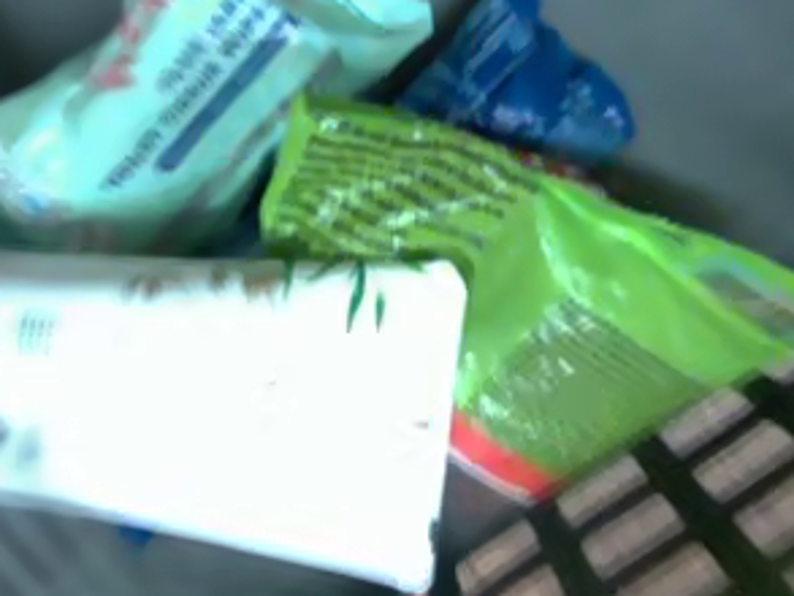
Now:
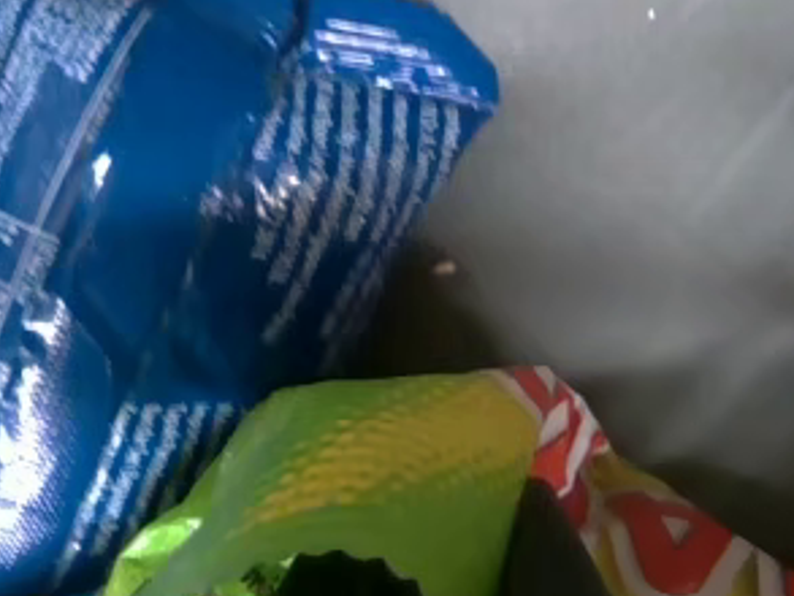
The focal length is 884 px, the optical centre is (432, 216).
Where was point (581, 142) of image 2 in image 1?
[700, 140]
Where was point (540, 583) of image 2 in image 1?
on the gripper
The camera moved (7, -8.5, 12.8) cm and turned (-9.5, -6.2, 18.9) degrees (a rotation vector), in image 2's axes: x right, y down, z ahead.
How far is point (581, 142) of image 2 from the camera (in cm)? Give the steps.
In image 1: (700, 140)
Lens distortion: small
With the camera's turn undone = (700, 140) rotated by (9.5, 6.2, -18.9) degrees = (751, -122)
Disparity in y = -122 - 142 = -264 px
Pixels from centre = -122 - 216 = -338 px
Depth = (focal length * move down - pixels from centre * move ahead) / disparity = (884 * (-8.5) - (-338) * 12.8) / (-264) = (-7514 - (-4326.4)) / (-264) = -3187.6 / (-264) = 12.1 cm
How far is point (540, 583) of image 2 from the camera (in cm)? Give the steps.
In image 1: it moves with the camera, so can't triangulate
Depth by eye ~ 7.0 cm
